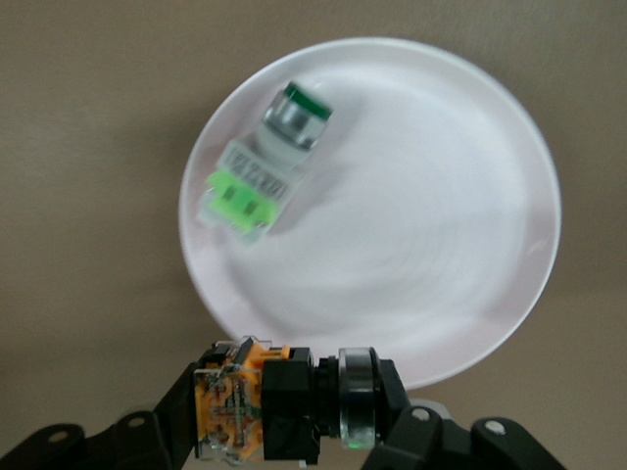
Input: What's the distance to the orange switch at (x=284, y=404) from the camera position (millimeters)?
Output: 125 mm
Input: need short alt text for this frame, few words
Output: Gripper holding a part by a white plate
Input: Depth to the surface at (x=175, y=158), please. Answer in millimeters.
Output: 205 mm
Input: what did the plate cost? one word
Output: Unknown
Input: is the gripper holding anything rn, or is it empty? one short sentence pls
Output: It's holding a part with a clear and orange body between its jaws.
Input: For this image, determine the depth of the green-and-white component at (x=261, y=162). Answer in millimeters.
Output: 170 mm
